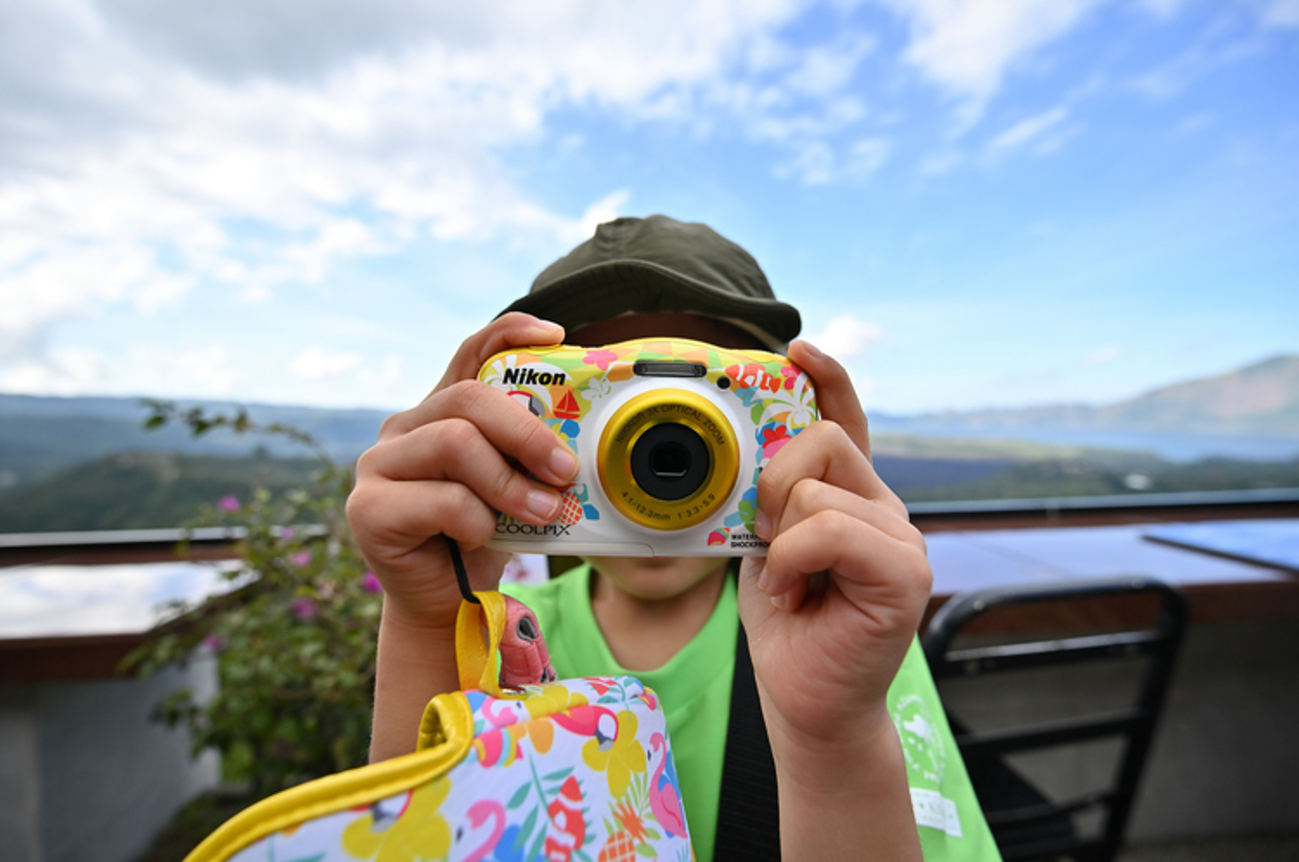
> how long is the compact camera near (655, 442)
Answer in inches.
The maximum extent of the compact camera near (655, 442) is roughly 4.4in.
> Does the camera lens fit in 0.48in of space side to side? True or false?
False.
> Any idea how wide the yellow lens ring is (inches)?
The span of the yellow lens ring from edge to edge is 1.9in.
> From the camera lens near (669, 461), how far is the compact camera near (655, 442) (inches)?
Straight-line distance, the camera lens near (669, 461) to the compact camera near (655, 442): 0.4in.
